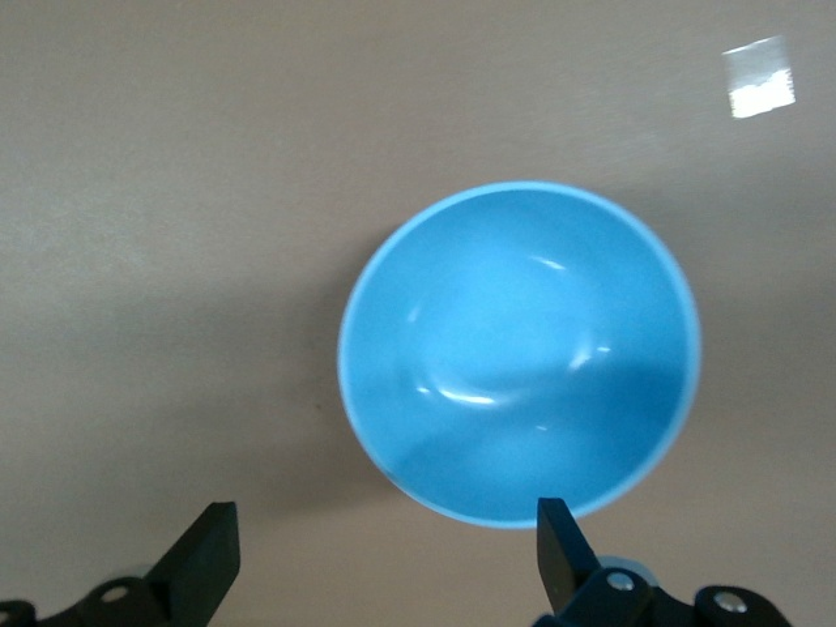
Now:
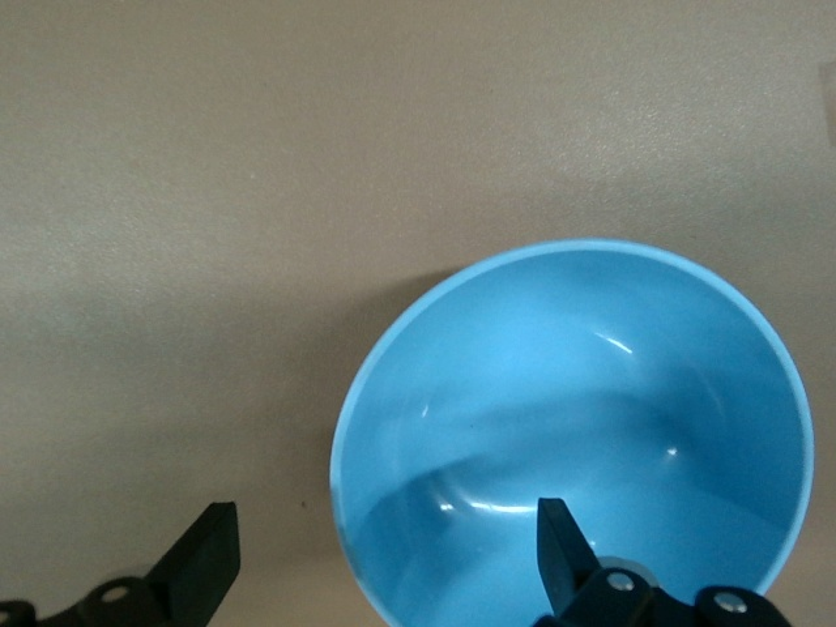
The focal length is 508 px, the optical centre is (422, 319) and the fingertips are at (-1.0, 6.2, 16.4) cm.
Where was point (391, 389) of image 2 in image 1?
[380, 309]
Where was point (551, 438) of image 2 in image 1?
[507, 346]
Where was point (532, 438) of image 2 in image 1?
[493, 346]
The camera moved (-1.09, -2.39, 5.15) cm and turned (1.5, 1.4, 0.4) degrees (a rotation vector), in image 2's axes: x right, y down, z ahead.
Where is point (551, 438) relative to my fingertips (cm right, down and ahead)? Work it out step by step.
In image 1: (507, 346)
Lens distortion: small
Without the rotation = (507, 346) rotated by (-1.5, -1.4, -0.4) degrees = (495, 359)
Disparity in y = 359 - 438 = -79 px
Pixels from centre = 359 - 319 = 40 px
Depth = (focal length * move down - pixels from centre * move ahead) / disparity = (508 * (-2.39) - 40 * 5.15) / (-79) = (-1214.12 - 206) / (-79) = -1420.12 / (-79) = 18.0 cm
Right of the camera = (x - centre x) * depth / focal length = (551 - 422) * 18.0 / 508 = 4.6 cm
Down from the camera = (y - centre y) * depth / focal length = (438 - 319) * 18.0 / 508 = 4.2 cm
From the fingertips = (right, down, depth) - fingertips = (4.6, 4.2, 18.0) - (-1.0, 6.2, 16.4) = (5.6, -2.0, 1.6) cm
Between the fingers? no
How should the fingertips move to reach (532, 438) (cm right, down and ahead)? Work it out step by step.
In image 1: (493, 346)
Lens distortion: small
Without the rotation = (493, 346) rotated by (-1.5, -1.4, -0.4) degrees = (481, 359)
Disparity in y = 359 - 438 = -79 px
Pixels from centre = 359 - 319 = 40 px
Depth = (focal length * move down - pixels from centre * move ahead) / disparity = (508 * (-2.39) - 40 * 5.15) / (-79) = (-1214.12 - 206) / (-79) = -1420.12 / (-79) = 18.0 cm
Right of the camera = (x - centre x) * depth / focal length = (532 - 422) * 18.0 / 508 = 3.9 cm
Down from the camera = (y - centre y) * depth / focal length = (438 - 319) * 18.0 / 508 = 4.2 cm
From the fingertips = (right, down, depth) - fingertips = (3.9, 4.2, 18.0) - (-1.0, 6.2, 16.4) = (4.9, -2.0, 1.6) cm
Between the fingers? no
